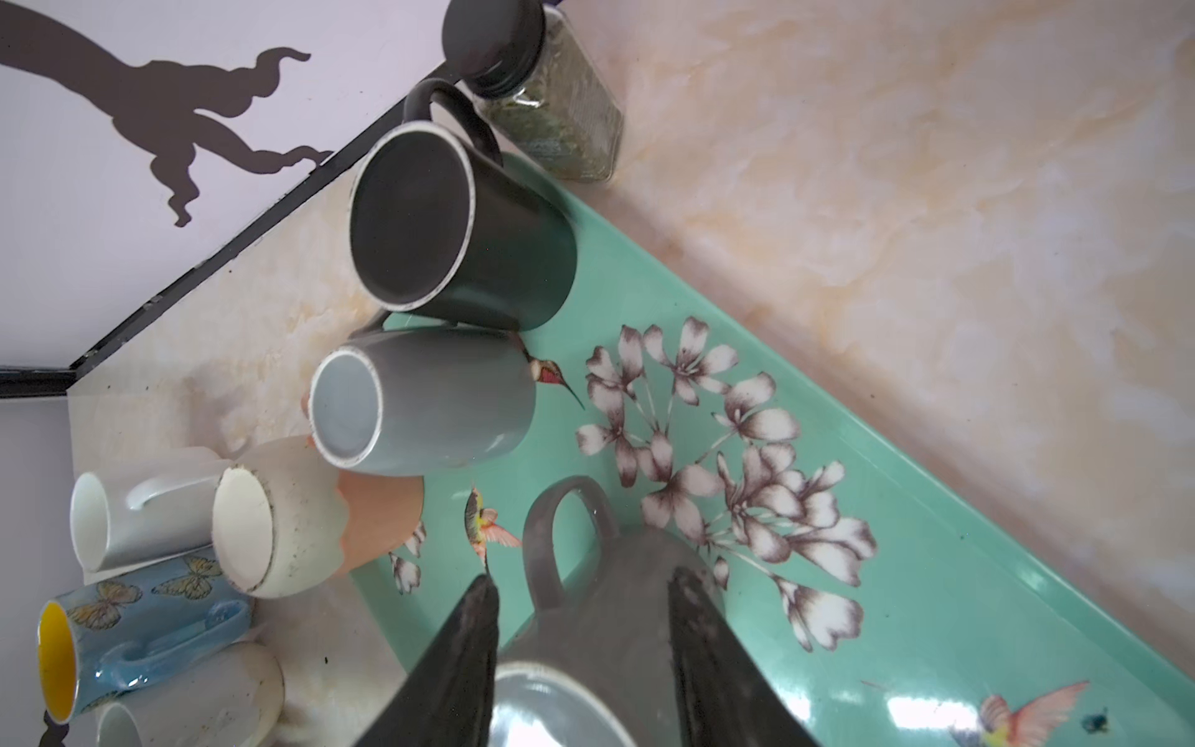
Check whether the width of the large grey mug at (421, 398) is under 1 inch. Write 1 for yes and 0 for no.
0

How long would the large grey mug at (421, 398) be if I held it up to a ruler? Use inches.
4.6

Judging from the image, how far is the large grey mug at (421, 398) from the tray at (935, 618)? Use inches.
9.6

